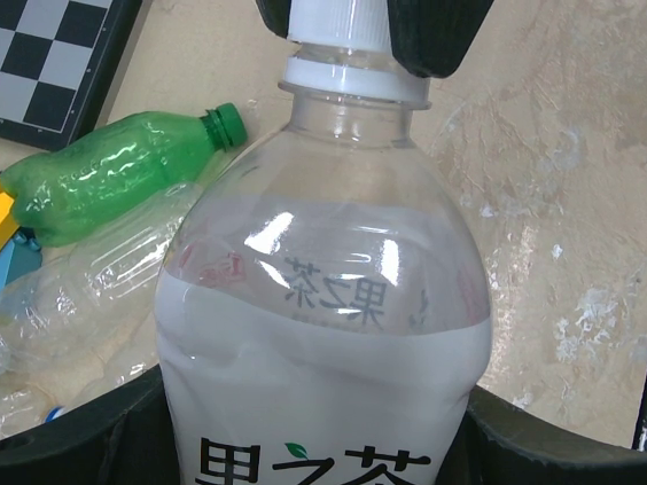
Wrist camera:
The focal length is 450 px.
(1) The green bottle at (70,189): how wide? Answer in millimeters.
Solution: 54 mm
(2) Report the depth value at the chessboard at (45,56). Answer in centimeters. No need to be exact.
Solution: 35 cm
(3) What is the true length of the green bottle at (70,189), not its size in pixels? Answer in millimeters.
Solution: 160 mm
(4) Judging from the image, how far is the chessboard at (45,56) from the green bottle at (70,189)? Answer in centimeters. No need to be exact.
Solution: 14 cm
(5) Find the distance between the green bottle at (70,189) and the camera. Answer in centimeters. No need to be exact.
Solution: 29 cm
